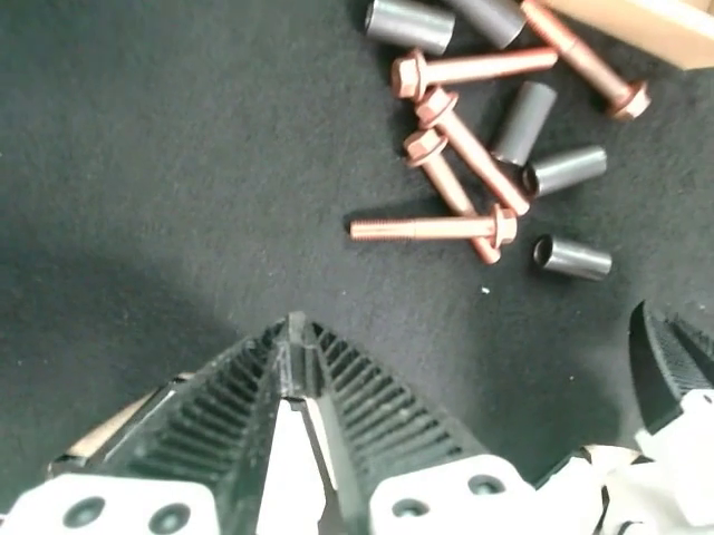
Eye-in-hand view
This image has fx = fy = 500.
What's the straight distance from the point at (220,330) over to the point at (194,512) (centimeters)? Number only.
16.3
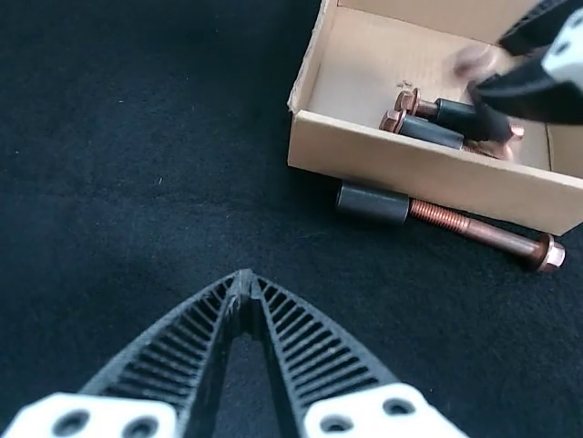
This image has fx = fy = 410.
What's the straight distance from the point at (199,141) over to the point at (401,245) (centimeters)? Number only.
14.9
